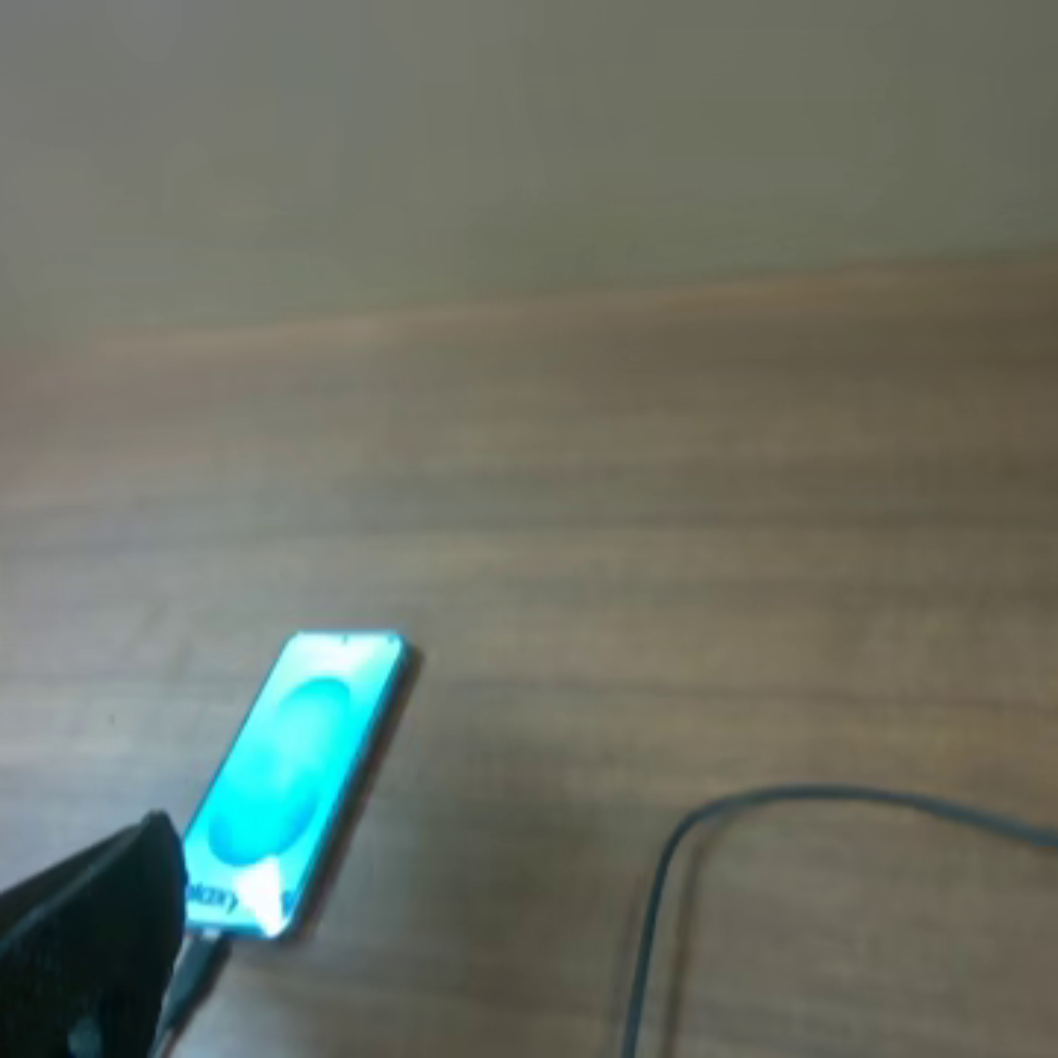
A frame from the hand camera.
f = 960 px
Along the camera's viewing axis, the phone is 40.5cm out.
